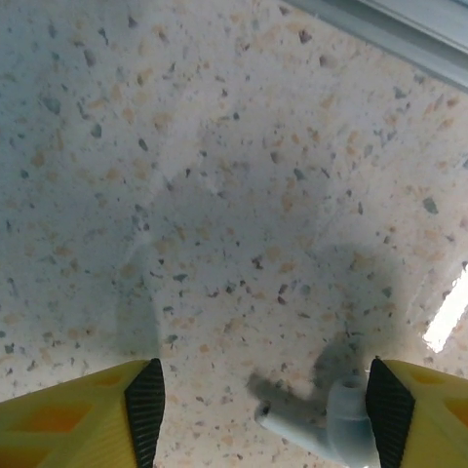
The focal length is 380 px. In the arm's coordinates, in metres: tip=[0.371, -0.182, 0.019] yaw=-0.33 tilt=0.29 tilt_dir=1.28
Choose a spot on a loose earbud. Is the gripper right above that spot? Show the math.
Loose earbud: pixel (331, 428)
Going straight down, the gripper lands at: (265, 365)
Offset right in the image ≈ 0.017 m
Offset up in the image ≈ -0.013 m
Image right, in the arm's axes = (cos(yaw), sin(yaw)) = (cos(-0.33), sin(-0.33)) = (0.946, -0.324)
Image up, in the arm's axes = (-sin(yaw), cos(yaw)) = (0.324, 0.946)
Move = offset right × image right + offset up × image up = 0.017 × (0.946, -0.324) + (-0.013) × (0.324, 0.946) = (0.012, -0.018) m
New position = tip + move = (0.371, -0.182) + (0.012, -0.018) = (0.383, -0.200) m
Distance to move = √(0.012² + (-0.018)²) = 0.022 m
Lined up (within 0.02 m)? 0.022 ≥ 0.02, so no
